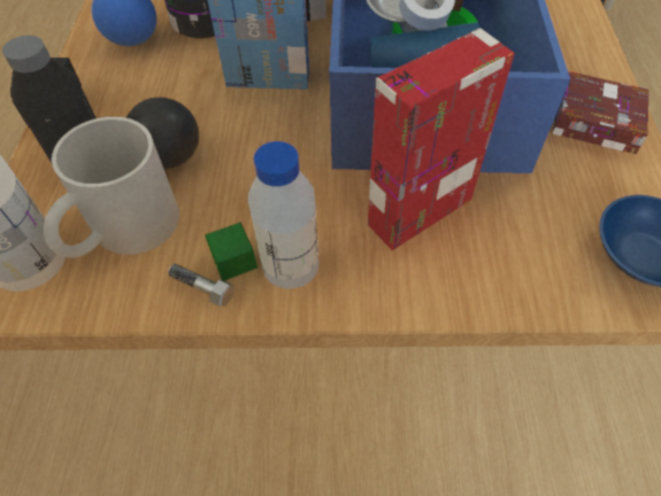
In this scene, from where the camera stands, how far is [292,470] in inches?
48.14

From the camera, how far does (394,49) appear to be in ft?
1.793

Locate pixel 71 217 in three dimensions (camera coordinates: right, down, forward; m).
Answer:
(-0.231, -0.028, 0.535)

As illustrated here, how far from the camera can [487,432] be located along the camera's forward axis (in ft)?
4.102

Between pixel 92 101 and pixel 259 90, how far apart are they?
17.3 cm

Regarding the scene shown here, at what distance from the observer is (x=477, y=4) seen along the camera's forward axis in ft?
2.328

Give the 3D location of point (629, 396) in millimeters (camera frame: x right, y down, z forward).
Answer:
(687, 343, 1282)

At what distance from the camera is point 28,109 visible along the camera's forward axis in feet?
1.592

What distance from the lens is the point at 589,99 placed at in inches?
22.51

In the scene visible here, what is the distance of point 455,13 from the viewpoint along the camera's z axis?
663 millimetres

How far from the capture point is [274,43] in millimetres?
577

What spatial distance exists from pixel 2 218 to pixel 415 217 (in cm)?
31.2

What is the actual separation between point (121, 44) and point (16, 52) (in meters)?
0.201

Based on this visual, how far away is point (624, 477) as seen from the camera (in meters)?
1.190

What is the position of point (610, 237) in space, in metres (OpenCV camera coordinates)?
(0.255, -0.010, 0.502)

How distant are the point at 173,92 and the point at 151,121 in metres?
0.127
